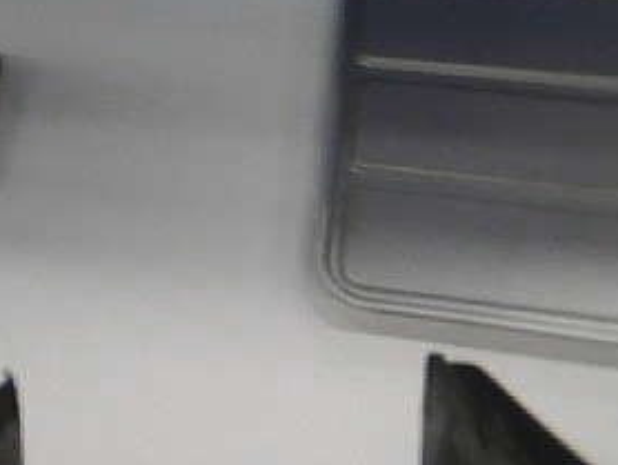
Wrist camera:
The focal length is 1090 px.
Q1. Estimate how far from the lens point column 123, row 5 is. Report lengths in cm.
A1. 42.1 cm

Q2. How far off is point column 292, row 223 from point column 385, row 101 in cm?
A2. 5.8 cm

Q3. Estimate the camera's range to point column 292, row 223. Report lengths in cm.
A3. 38.5 cm

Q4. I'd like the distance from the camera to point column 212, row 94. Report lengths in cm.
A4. 40.5 cm

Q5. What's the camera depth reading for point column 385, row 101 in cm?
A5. 39.9 cm

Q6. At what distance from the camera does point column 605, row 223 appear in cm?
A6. 38.0 cm

